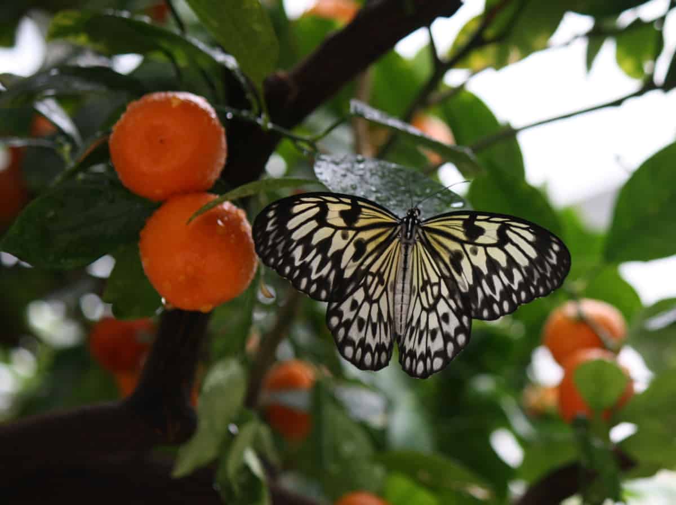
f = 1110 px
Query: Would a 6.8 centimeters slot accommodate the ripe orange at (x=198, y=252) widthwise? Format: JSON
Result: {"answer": true}
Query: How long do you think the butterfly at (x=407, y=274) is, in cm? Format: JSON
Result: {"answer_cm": 10.9}
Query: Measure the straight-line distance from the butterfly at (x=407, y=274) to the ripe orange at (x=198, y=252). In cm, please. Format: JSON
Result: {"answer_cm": 7.7}
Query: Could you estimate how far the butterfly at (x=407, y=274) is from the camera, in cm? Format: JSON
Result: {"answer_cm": 40.9}
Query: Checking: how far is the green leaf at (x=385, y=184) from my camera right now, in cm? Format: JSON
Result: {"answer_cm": 38.6}
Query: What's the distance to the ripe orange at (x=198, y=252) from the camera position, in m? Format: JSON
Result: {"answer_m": 0.390}
